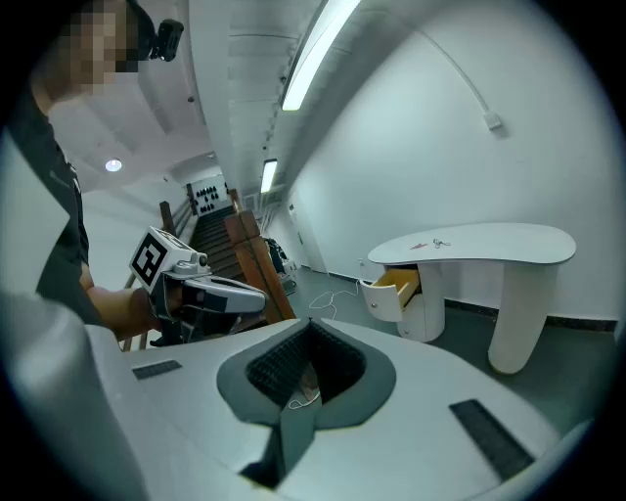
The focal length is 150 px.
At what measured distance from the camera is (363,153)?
1.34 metres

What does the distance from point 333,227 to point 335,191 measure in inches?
24.25

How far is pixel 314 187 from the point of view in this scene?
7.992ft

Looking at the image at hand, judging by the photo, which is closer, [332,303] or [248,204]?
[332,303]

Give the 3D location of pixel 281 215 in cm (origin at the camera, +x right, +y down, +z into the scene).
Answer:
(-102.7, -104.4, 472.4)

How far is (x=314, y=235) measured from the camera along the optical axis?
3154 millimetres

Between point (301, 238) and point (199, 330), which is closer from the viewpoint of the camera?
point (199, 330)

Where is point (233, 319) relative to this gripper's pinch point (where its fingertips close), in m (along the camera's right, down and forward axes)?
(-0.102, 0.046, 0.071)

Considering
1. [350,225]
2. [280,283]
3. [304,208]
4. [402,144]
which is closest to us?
[280,283]

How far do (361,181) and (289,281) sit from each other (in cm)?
228.1

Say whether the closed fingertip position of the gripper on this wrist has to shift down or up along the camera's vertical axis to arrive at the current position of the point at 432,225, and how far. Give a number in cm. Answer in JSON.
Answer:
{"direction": "up", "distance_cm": 23.5}

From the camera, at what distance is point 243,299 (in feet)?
0.52

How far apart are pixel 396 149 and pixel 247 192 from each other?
334.9 cm

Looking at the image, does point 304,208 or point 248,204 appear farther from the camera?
point 248,204

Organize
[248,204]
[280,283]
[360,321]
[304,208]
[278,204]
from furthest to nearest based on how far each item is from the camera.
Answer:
[278,204] > [248,204] > [304,208] > [360,321] > [280,283]

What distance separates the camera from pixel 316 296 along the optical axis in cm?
249.2

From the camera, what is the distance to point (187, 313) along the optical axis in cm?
14.9

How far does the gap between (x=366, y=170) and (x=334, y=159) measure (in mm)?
563

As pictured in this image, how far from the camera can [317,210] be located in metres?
2.68

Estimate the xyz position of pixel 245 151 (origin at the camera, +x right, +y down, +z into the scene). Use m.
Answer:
(-1.044, -1.514, 1.964)

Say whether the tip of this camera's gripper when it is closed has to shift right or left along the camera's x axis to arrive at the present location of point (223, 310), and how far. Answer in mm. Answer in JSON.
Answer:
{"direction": "left", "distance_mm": 96}

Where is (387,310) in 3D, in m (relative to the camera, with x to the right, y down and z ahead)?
(0.396, 0.332, 0.693)

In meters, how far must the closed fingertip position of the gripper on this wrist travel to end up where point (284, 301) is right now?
0.74

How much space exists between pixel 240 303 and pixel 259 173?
3282 mm

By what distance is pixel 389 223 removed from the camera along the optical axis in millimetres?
1418

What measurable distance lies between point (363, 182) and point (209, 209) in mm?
4822

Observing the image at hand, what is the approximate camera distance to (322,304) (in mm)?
2119
